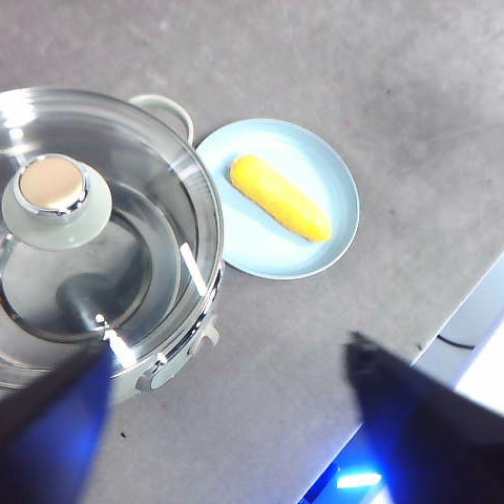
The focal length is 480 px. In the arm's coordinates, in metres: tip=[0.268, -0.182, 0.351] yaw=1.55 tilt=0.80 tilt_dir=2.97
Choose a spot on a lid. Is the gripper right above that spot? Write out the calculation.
Lid: at (50, 227)
Where the gripper would land: (175, 437)
Gap right in the picture ~ -0.095 m
Gap up in the picture ~ 0.117 m
Picture right, in the arm's axes = (cos(yaw), sin(yaw)) = (cos(1.55), sin(1.55)) = (0.021, 1.000)
Picture up, in the arm's axes = (-sin(yaw), cos(yaw)) = (-1.000, 0.021)
Move = gap right * picture right + gap up * picture up = -0.095 * (0.021, 1.000) + 0.117 * (-1.000, 0.021) = (-0.119, -0.093) m
New position = tip + move = (0.268, -0.182) + (-0.119, -0.093) = (0.149, -0.275) m
Length of the move = sqrt((-0.119)**2 + (-0.093)**2) = 0.151 m
Lined up (within 0.02 m)? 0.151 >= 0.02, so no
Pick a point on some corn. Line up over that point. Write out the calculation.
Corn: at (281, 197)
Where the gripper would land: (175, 437)
Gap right in the picture ~ 0.101 m
Gap up in the picture ~ 0.239 m
Picture right, in the arm's axes = (cos(yaw), sin(yaw)) = (cos(1.55), sin(1.55)) = (0.021, 1.000)
Picture up, in the arm's axes = (-sin(yaw), cos(yaw)) = (-1.000, 0.021)
Move = gap right * picture right + gap up * picture up = 0.101 * (0.021, 1.000) + 0.239 * (-1.000, 0.021) = (-0.237, 0.106) m
New position = tip + move = (0.268, -0.182) + (-0.237, 0.106) = (0.031, -0.076) m
Length of the move = sqrt((-0.237)**2 + 0.106**2) = 0.260 m
Already lined up (within 0.02 m)? 0.260 >= 0.02, so no
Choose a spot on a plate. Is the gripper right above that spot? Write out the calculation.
Plate: at (250, 248)
Where the gripper would land: (175, 437)
Gap right in the picture ~ 0.071 m
Gap up in the picture ~ 0.192 m
Picture right, in the arm's axes = (cos(yaw), sin(yaw)) = (cos(1.55), sin(1.55)) = (0.021, 1.000)
Picture up, in the arm's axes = (-sin(yaw), cos(yaw)) = (-1.000, 0.021)
Move = gap right * picture right + gap up * picture up = 0.071 * (0.021, 1.000) + 0.192 * (-1.000, 0.021) = (-0.191, 0.075) m
New position = tip + move = (0.268, -0.182) + (-0.191, 0.075) = (0.077, -0.107) m
Length of the move = sqrt((-0.191)**2 + 0.075**2) = 0.205 m
Lined up (within 0.02 m)? 0.205 >= 0.02, so no
